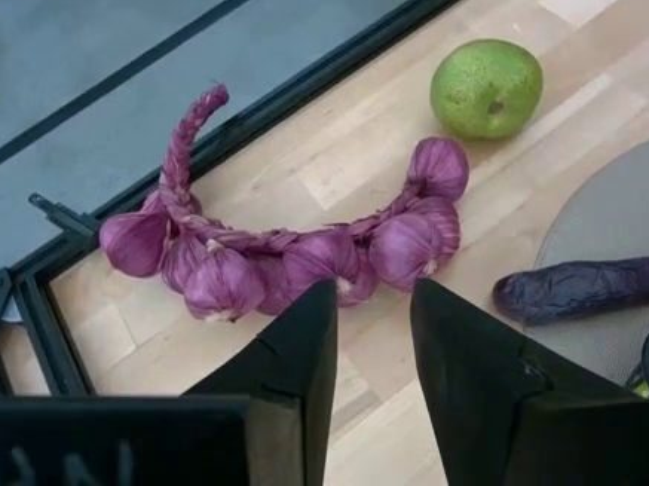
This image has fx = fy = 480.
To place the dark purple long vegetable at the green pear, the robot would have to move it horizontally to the left in the image.
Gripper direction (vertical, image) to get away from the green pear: down.
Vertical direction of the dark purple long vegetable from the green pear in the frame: down
